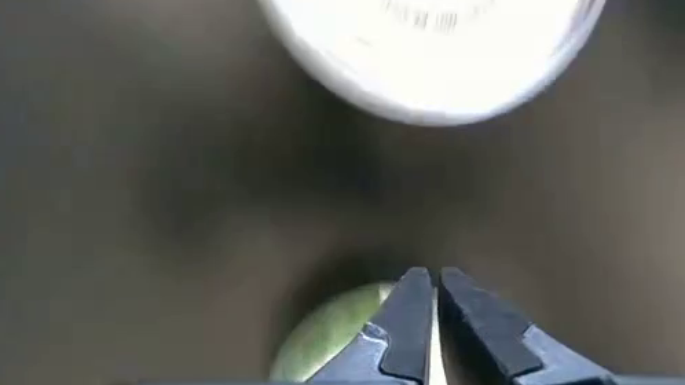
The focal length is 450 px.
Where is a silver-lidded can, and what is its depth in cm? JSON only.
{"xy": [436, 46], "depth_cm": 13.7}
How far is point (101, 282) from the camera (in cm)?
13.5
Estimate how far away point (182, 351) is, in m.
0.146
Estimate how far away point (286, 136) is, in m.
0.136
